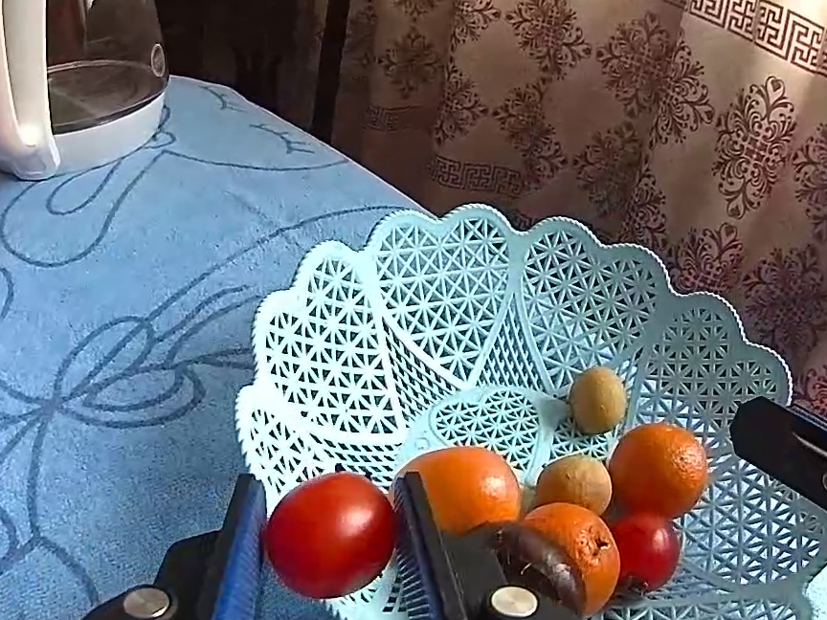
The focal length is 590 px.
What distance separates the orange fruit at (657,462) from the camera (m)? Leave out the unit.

0.179

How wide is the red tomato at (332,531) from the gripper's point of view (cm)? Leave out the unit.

2.6

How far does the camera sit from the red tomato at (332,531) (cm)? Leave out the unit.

10.5

